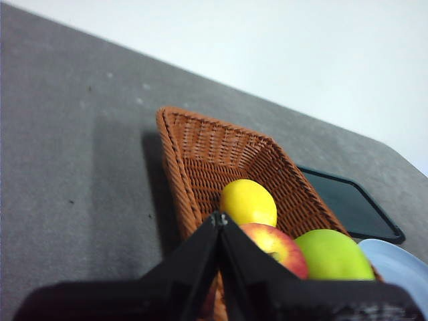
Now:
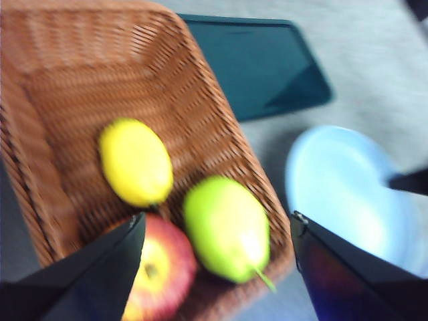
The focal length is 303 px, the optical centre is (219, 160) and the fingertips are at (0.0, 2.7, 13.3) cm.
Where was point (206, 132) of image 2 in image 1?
[296, 212]
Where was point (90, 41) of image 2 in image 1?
[217, 147]
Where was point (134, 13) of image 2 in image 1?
[248, 137]
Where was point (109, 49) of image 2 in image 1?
[226, 156]
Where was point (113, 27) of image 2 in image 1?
[233, 142]
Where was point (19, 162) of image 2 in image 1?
[182, 176]
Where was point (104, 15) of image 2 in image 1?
[230, 133]
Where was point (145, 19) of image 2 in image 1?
[254, 141]
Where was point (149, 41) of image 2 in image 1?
[253, 156]
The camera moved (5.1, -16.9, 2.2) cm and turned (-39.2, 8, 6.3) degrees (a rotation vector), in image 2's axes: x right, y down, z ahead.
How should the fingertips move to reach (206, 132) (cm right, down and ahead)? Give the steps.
Same point in image 1: (296, 212)
Lens distortion: small
With the camera's turn undone = (296, 212) rotated by (39.2, -8, -6.3) degrees = (251, -17)
Disparity in y = -17 - 132 = -149 px
Pixels from centre = -17 - 160 = -177 px
Depth = (focal length * move down - pixels from centre * move ahead) / disparity = (303 * (-16.9) - (-177) * 2.2) / (-149) = (-5120.7 - (-389.4)) / (-149) = -4731.3 / (-149) = 31.8 cm
Right of the camera = (x - centre x) * depth / focal length = (206 - 219) * 31.8 / 303 = -1.4 cm
Down from the camera = (y - centre y) * depth / focal length = (132 - 160) * 31.8 / 303 = -2.9 cm
From the fingertips = (right, down, depth) - fingertips = (-1.4, -2.9, 31.8) - (0.0, 2.7, 13.3) = (-1.4, -5.6, 18.5) cm
Would closing now pinch that exact spot? no
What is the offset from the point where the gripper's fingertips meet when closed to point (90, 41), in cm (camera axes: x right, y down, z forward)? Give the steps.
Same point in image 1: (217, 147)
Lens distortion: small
With the camera's turn undone = (217, 147) rotated by (39.2, -8, -6.3) degrees = (148, -108)
Disparity in y = -108 - 41 = -149 px
Pixels from centre = -108 - 160 = -268 px
Depth = (focal length * move down - pixels from centre * move ahead) / disparity = (303 * (-16.9) - (-268) * 2.2) / (-149) = (-5120.7 - (-589.6)) / (-149) = -4531.1 / (-149) = 30.4 cm
Right of the camera = (x - centre x) * depth / focal length = (90 - 219) * 30.4 / 303 = -12.9 cm
Down from the camera = (y - centre y) * depth / focal length = (41 - 160) * 30.4 / 303 = -11.9 cm
From the fingertips = (right, down, depth) - fingertips = (-12.9, -11.9, 30.4) - (0.0, 2.7, 13.3) = (-12.9, -14.6, 17.1) cm
Would closing now pinch that exact spot? no
